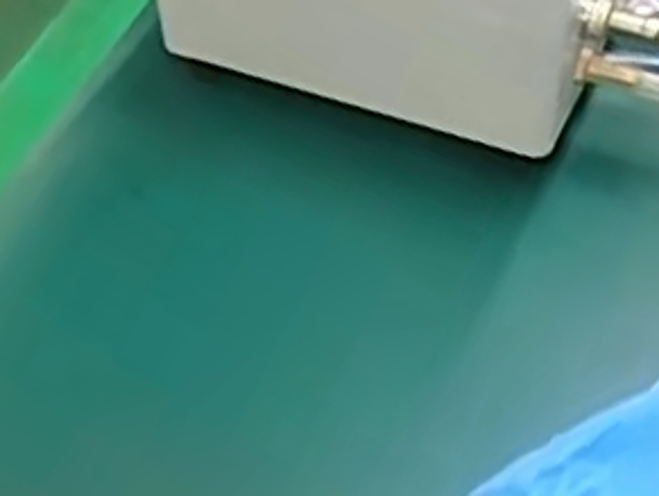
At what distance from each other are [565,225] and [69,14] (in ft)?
0.72

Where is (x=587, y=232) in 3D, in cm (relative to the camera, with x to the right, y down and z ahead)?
(9.3, -0.7, 50.4)

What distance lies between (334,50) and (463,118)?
52mm

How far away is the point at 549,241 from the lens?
19.88 inches

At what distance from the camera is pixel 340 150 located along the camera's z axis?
0.51 metres

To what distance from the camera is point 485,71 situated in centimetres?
46.3

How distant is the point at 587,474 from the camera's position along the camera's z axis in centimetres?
34.6

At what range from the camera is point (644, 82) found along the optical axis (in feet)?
1.58

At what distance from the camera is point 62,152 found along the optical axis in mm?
507

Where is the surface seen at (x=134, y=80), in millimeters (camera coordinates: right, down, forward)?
(-76, -65, 519)

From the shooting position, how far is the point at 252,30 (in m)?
0.49

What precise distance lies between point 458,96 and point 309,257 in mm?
88

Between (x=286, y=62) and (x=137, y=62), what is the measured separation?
6.5cm

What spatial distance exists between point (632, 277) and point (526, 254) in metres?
0.04

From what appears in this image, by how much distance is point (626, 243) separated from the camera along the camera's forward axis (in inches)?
19.75

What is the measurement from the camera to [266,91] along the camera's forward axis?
0.51 meters

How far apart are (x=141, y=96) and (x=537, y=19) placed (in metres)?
0.16

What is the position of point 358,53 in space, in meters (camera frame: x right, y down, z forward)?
(0.011, -0.069, 0.479)
